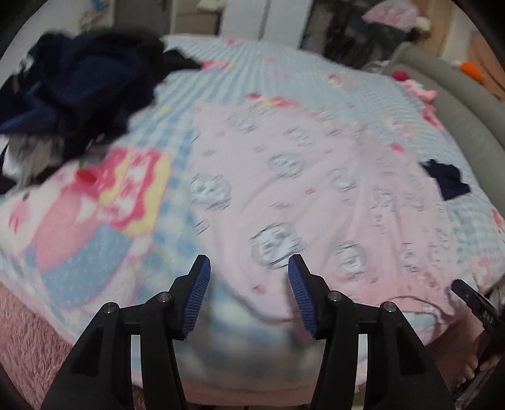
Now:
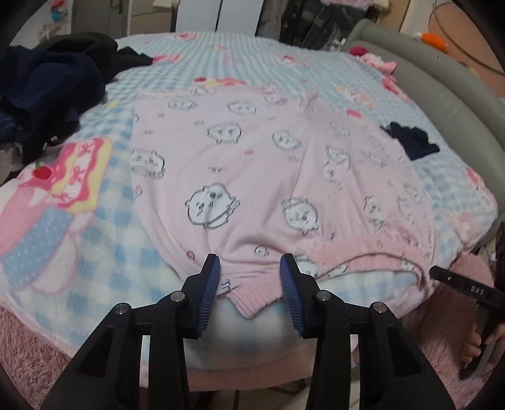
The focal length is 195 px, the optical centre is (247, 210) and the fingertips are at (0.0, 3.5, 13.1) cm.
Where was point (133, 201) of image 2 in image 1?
[197, 231]
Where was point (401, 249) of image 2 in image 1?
[426, 293]
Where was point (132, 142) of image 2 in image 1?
[193, 162]
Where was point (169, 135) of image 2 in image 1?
[231, 160]
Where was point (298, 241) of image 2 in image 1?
[346, 283]
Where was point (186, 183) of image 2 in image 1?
[250, 217]
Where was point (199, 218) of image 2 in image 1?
[267, 257]
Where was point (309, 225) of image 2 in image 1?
[357, 268]
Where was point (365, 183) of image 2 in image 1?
[405, 228]
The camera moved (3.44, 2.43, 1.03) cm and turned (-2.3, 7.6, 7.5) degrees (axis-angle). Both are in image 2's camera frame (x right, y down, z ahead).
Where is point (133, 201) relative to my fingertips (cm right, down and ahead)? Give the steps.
Match in image 1: (197, 231)
Lens distortion: too large to triangulate
Depth by eye ≈ 14.0 cm
Right of the camera ≈ -9.4 cm
Down from the camera ≈ -0.7 cm
From the fingertips = (right, down, depth) - fingertips = (-9.4, -0.7, 14.0) - (0.0, 3.5, 13.1) = (-9.4, -4.2, 0.9) cm
Between the fingers? no
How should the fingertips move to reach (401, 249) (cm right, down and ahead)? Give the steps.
Match in image 1: (426, 293)
Lens distortion: too large to triangulate
Depth by eye ≈ 17.0 cm
Right of the camera ≈ 17.7 cm
Down from the camera ≈ 4.6 cm
From the fingertips = (right, down, depth) - fingertips = (17.7, 4.6, 17.0) - (0.0, 3.5, 13.1) = (17.7, 1.1, 3.9) cm
Between the fingers? no
